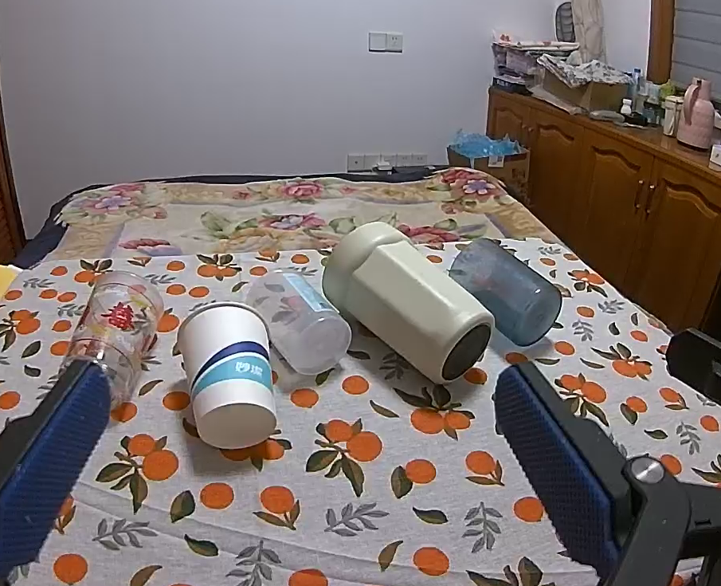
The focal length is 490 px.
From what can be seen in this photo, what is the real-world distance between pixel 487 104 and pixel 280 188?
1.494 metres

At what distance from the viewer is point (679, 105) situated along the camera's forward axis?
1456 millimetres

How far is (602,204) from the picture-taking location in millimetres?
1711

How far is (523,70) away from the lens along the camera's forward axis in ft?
6.837

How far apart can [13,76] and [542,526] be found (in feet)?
8.220

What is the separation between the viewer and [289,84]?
2120 mm

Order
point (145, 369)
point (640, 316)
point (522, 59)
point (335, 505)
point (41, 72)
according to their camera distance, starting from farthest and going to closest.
point (522, 59)
point (41, 72)
point (640, 316)
point (145, 369)
point (335, 505)

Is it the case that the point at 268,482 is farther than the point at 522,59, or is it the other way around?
the point at 522,59

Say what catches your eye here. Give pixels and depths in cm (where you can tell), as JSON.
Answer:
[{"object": "cream mug", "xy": [403, 301], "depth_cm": 37.5}, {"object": "floral bedspread", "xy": [277, 210], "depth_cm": 135.2}, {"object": "wooden cabinet", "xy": [626, 194], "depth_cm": 158.1}, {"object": "clear plastic cup", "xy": [301, 325]}, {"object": "blue band", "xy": [226, 370]}, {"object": "orange-print cloth", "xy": [309, 536], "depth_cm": 26.2}]

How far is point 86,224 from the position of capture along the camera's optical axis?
1132 millimetres

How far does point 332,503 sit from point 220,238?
38.65 inches

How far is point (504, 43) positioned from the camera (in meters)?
2.152

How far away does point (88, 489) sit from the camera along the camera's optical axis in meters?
0.260

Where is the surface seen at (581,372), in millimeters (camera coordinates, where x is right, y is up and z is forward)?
(200, -76, 408)

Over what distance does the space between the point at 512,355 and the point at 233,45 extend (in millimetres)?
2040

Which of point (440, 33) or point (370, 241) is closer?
point (370, 241)

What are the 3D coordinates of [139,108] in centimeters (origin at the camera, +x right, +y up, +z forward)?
(-101.5, 83.5, 197.5)

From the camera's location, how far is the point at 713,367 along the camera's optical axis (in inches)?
5.37
